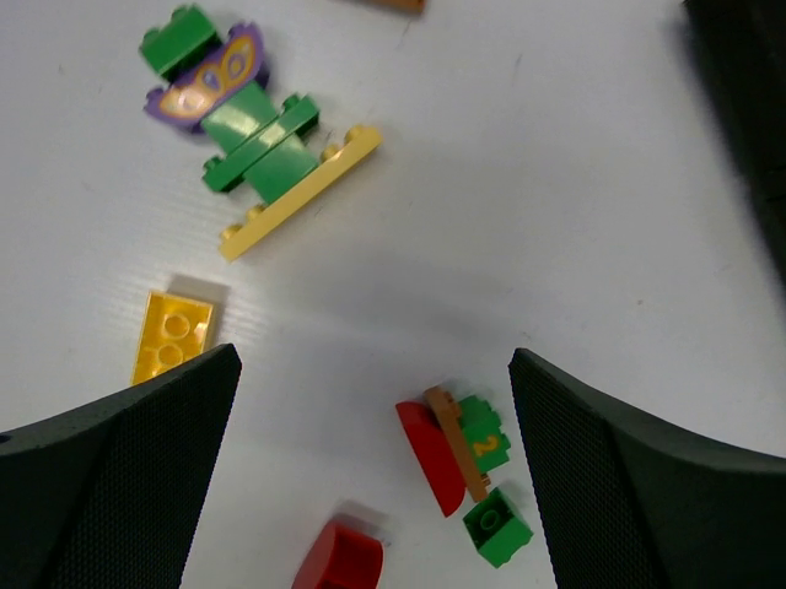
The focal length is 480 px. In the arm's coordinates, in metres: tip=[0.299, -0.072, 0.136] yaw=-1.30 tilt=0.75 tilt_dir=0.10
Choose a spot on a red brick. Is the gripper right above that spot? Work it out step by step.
Red brick: at (430, 458)
Going straight down, the gripper lands at: (347, 297)
Error right in the picture ≈ 0.044 m
Error up in the picture ≈ -0.087 m
Picture right, in the arm's axes = (cos(yaw), sin(yaw)) = (cos(-1.30), sin(-1.30)) = (0.267, -0.964)
Picture up, in the arm's axes = (-sin(yaw), cos(yaw)) = (0.964, 0.267)
Move = error right × picture right + error up × picture up = 0.044 × (0.267, -0.964) + (-0.087) × (0.964, 0.267) = (-0.072, -0.066) m
New position = tip + move = (0.299, -0.072) + (-0.072, -0.066) = (0.227, -0.138) m
Length of the move = √((-0.072)² + (-0.066)²) = 0.098 m
Lined up (within 0.02 m)? 0.098 ≥ 0.02, so no
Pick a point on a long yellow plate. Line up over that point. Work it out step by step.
Long yellow plate: at (301, 192)
Going straight down, the gripper lands at: (347, 297)
Error right in the picture ≈ -0.024 m
Error up in the picture ≈ 0.055 m
Picture right, in the arm's axes = (cos(yaw), sin(yaw)) = (cos(-1.30), sin(-1.30)) = (0.267, -0.964)
Picture up, in the arm's axes = (-sin(yaw), cos(yaw)) = (0.964, 0.267)
Move = error right × picture right + error up × picture up = -0.024 × (0.267, -0.964) + 0.055 × (0.964, 0.267) = (0.047, 0.038) m
New position = tip + move = (0.299, -0.072) + (0.047, 0.038) = (0.346, -0.034) m
Length of the move = √(0.047² + 0.038²) = 0.060 m
Lined up before moving (within 0.02 m)? 0.060 ≥ 0.02, so no
